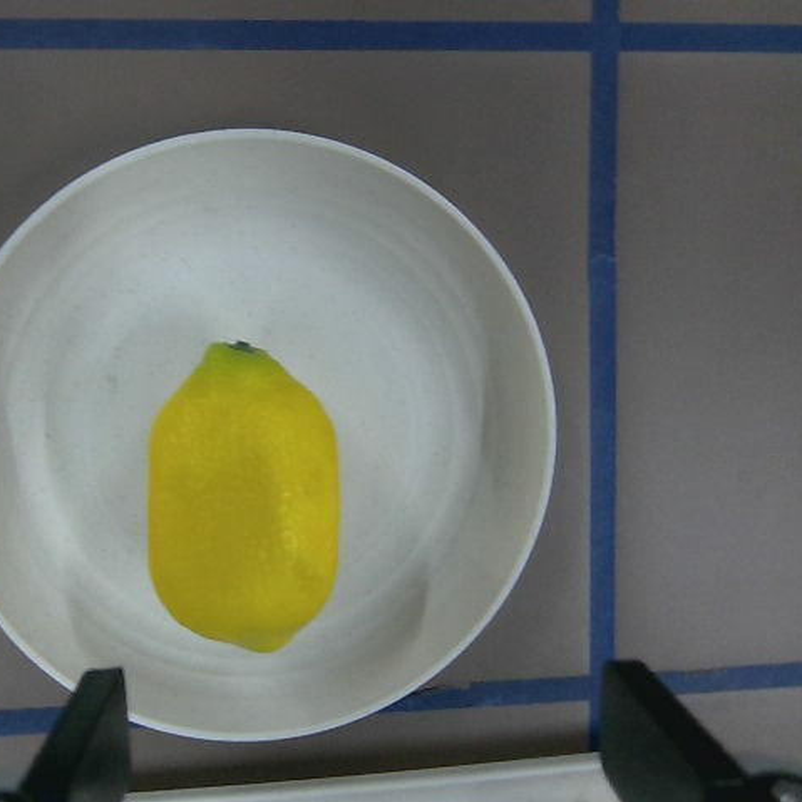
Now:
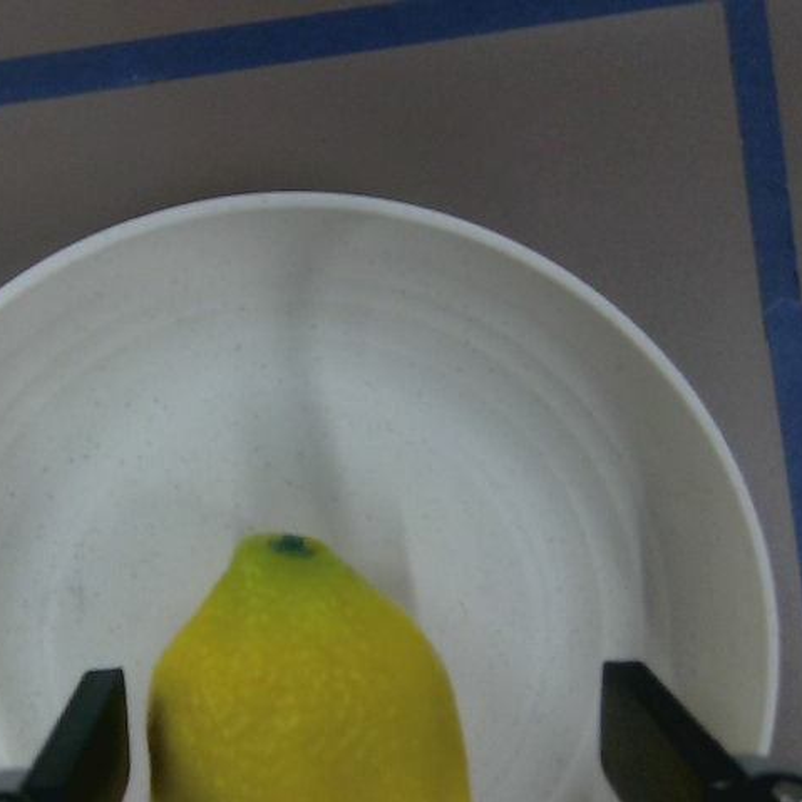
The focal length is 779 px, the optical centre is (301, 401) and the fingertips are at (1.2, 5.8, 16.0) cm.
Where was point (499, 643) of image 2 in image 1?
[384, 453]
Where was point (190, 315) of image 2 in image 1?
[213, 206]
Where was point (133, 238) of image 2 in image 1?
[185, 147]
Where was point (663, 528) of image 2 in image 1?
[498, 388]
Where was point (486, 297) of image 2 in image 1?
[406, 219]
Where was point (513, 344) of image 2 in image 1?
[419, 254]
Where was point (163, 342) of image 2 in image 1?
[192, 221]
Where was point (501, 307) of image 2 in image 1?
[414, 227]
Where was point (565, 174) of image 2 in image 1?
[472, 149]
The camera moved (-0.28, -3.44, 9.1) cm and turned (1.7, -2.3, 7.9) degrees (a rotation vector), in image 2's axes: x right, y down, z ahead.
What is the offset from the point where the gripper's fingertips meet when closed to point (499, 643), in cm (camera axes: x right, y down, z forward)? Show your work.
Same point in image 1: (384, 453)
Lens distortion: small
Corrected for the turn = (384, 453) rotated by (-1.7, 2.3, -7.9) degrees = (424, 462)
Shift in y = 462 - 643 = -181 px
Pixels from centre = 462 - 401 = 61 px
Depth = (focal length * move down - pixels from centre * move ahead) / shift = (779 * (-3.44) - 61 * 9.1) / (-181) = (-2679.76 - 555.1) / (-181) = -3234.86 / (-181) = 17.9 cm
Right of the camera = (x - centre x) * depth / focal length = (499 - 301) * 17.9 / 779 = 4.5 cm
Down from the camera = (y - centre y) * depth / focal length = (643 - 401) * 17.9 / 779 = 5.6 cm
Offset = (right, down, depth) - fingertips = (4.5, 5.6, 17.9) - (1.2, 5.8, 16.0) = (3.3, -0.2, 1.9) cm
Between the fingers? no
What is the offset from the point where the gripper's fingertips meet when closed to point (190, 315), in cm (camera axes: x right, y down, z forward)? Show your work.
Same point in image 1: (213, 206)
Lens distortion: small
Corrected for the turn = (213, 206) rotated by (-1.7, 2.3, -7.9) degrees = (221, 243)
Shift in y = 243 - 315 = -72 px
Pixels from centre = 243 - 401 = -158 px
Depth = (focal length * move down - pixels from centre * move ahead) / shift = (779 * (-3.44) - (-158) * 9.1) / (-72) = (-2679.76 - (-1437.8)) / (-72) = -1241.96 / (-72) = 17.2 cm
Right of the camera = (x - centre x) * depth / focal length = (190 - 301) * 17.2 / 779 = -2.5 cm
Down from the camera = (y - centre y) * depth / focal length = (315 - 401) * 17.2 / 779 = -1.9 cm
Offset = (right, down, depth) - fingertips = (-2.5, -1.9, 17.2) - (1.2, 5.8, 16.0) = (-3.7, -7.7, 1.2) cm
Between the fingers? no
